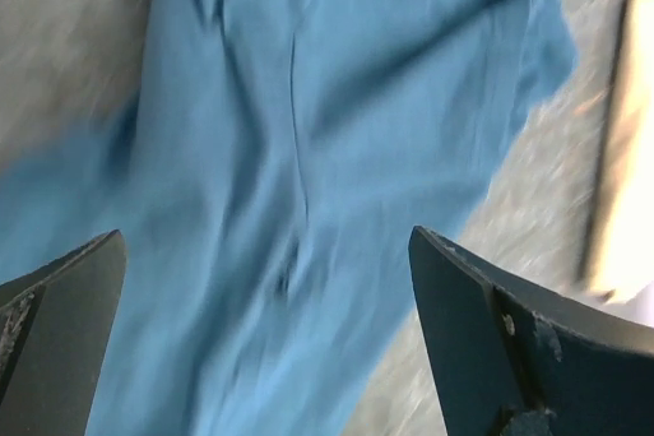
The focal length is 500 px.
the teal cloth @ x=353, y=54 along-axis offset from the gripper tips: 0.135 m.
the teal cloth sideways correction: Right by 0.045 m.
